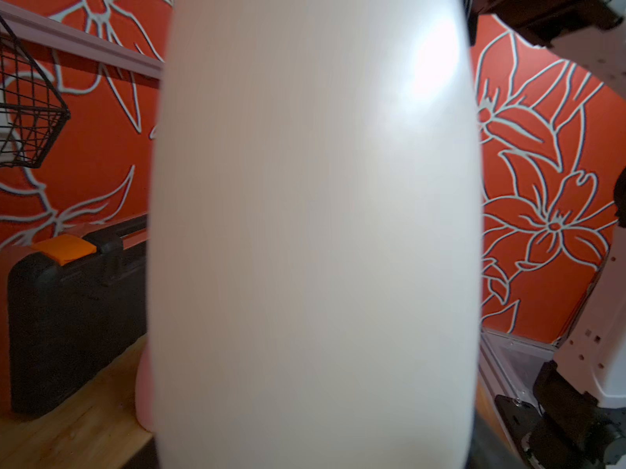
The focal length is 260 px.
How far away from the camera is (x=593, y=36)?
0.162 metres

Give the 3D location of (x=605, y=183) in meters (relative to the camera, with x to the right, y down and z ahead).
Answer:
(0.615, -0.100, 0.503)

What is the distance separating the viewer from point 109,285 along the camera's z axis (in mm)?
324

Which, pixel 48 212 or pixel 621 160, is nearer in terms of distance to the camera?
pixel 48 212

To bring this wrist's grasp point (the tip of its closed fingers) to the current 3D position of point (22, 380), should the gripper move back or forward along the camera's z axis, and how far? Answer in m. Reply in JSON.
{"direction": "forward", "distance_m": 0.193}

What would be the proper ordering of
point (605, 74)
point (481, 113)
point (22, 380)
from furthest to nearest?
point (481, 113)
point (22, 380)
point (605, 74)

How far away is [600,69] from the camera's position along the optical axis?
0.185m

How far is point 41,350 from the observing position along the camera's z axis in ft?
0.922

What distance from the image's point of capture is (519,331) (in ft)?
2.103

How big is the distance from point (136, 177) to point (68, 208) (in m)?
0.133

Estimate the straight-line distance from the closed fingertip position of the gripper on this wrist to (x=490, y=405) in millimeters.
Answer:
507

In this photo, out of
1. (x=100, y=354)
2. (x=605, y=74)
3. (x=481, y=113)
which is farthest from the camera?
(x=481, y=113)

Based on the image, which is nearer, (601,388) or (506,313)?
(601,388)

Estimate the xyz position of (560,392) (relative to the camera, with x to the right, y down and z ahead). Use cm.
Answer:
(33.4, 20.1, 33.5)

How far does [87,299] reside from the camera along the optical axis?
0.995 ft

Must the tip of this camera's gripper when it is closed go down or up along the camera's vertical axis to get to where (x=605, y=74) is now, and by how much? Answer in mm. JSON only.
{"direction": "up", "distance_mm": 167}

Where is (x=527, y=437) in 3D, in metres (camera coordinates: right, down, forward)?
(0.328, 0.290, 0.383)

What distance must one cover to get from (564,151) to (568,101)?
9.1 cm

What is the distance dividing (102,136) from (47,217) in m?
0.144

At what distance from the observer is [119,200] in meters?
0.534

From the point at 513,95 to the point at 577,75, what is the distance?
0.112m

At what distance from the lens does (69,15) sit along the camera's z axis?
1.228ft

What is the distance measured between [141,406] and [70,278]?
0.166 meters

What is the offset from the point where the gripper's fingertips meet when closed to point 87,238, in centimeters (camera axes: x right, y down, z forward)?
(-24.7, -4.4, 20.4)

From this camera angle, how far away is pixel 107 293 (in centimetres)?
32.6

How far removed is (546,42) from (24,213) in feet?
2.052

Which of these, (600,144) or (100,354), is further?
(600,144)
